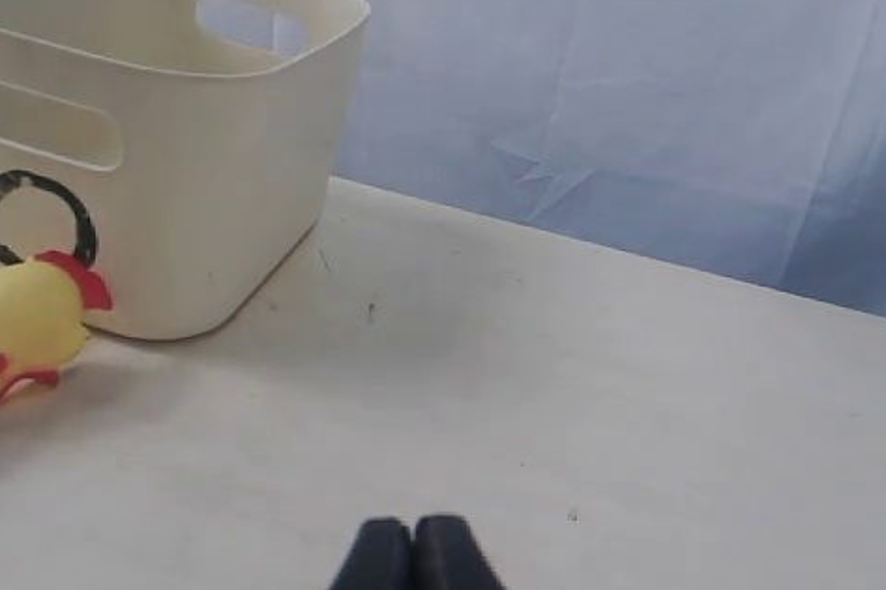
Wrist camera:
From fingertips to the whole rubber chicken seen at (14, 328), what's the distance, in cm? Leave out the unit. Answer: 31.1
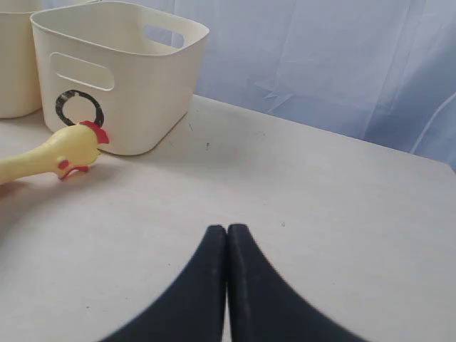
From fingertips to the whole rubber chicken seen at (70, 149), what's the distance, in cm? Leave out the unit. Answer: 31.1
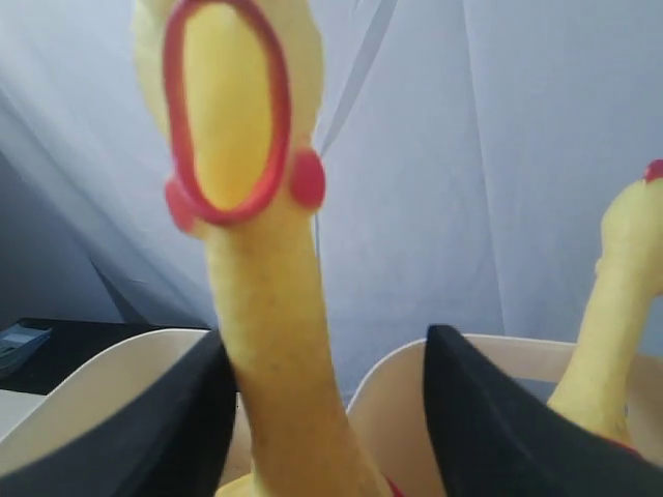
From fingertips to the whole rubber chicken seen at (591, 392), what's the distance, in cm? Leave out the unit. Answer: 16.0
